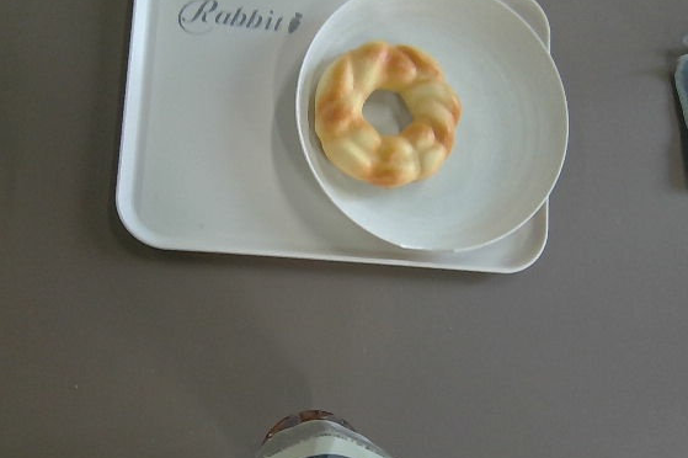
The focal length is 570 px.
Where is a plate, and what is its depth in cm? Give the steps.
Pixel: (500, 172)
Endpoints: (297, 114), (566, 114)
Span in pixels = 566 - 297 = 269 px
Actual span ≈ 19.8 cm
Depth = focal length · actual span / span in pixels = 570 · 19.8 / 269 = 42.0 cm
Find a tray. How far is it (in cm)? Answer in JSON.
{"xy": [216, 179], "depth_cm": 39.4}
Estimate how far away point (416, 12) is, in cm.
41.8
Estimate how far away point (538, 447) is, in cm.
41.5
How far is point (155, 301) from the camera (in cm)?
38.2
